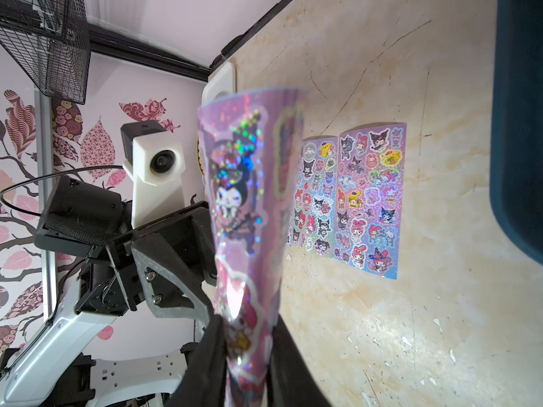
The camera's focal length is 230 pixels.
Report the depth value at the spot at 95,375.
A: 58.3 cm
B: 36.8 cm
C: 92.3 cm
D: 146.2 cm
B

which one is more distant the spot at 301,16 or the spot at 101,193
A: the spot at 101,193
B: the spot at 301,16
B

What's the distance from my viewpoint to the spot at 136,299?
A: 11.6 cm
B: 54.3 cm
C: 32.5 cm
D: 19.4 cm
D

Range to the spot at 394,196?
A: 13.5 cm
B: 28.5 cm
B

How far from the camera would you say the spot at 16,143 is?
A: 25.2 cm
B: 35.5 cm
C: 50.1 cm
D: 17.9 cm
C

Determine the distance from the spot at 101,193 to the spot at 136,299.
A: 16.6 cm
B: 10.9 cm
B

